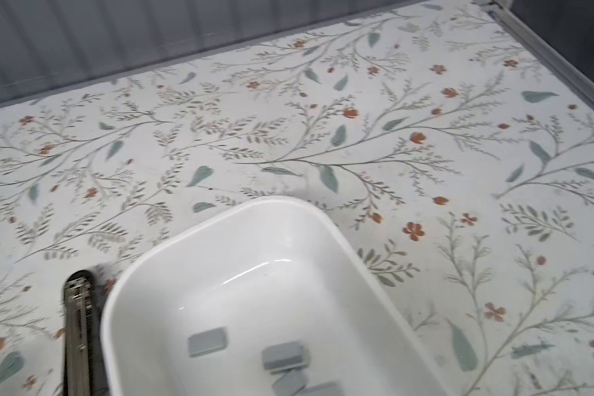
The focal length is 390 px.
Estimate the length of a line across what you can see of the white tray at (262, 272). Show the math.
True size ≈ 17.5 cm
Opposite edges: (111, 395), (434, 369)
Size in the image = √((434 - 111)² + (395 - 369)²) = 324 px
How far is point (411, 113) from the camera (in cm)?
40.2
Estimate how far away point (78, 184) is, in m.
0.417
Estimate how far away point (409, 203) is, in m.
0.338
